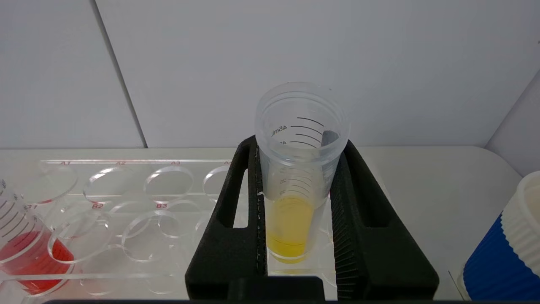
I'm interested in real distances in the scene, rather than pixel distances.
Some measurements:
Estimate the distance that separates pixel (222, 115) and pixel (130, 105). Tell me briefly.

Straight-line distance, pixel (222, 115) to pixel (130, 105): 3.6 in.

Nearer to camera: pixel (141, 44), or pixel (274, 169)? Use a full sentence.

Depth-wise, of pixel (141, 44) and pixel (274, 169), the nearer is pixel (274, 169).

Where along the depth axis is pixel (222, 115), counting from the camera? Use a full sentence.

Relative to the camera, pixel (222, 115) sits at a depth of 11.1 in.

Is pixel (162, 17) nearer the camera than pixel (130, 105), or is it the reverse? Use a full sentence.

Comparing how far pixel (162, 17) and pixel (130, 105) are from the camera, the nearer is pixel (162, 17).

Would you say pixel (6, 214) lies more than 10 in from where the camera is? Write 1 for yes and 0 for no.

0

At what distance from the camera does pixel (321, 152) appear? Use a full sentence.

Along the camera's viewing axis, pixel (321, 152) is 4.3 in out.

